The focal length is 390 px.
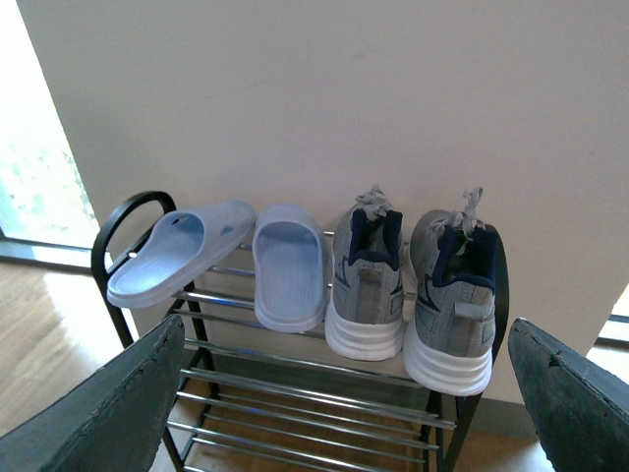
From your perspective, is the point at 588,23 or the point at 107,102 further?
the point at 107,102

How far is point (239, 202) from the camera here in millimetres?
588

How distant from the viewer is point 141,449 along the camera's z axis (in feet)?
0.260

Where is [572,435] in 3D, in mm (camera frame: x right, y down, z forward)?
(52, 39, 77)

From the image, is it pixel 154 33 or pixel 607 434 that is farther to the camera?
pixel 154 33

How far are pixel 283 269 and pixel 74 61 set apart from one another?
1.388 feet

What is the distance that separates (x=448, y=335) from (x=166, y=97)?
483 mm

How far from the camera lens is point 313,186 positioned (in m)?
0.575

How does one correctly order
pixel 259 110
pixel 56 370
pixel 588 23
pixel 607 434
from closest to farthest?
pixel 607 434
pixel 588 23
pixel 259 110
pixel 56 370

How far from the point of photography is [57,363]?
42.94 inches

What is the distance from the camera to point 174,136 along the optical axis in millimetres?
580

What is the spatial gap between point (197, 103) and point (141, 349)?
529mm

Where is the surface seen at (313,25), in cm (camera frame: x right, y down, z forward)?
(-0.2, -25.9, 46.7)

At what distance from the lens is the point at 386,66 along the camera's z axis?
476mm

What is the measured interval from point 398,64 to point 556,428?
1.535ft

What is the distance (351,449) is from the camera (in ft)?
2.787

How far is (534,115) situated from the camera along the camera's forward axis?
0.474 meters

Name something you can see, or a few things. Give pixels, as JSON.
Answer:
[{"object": "rack", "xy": [295, 364]}]
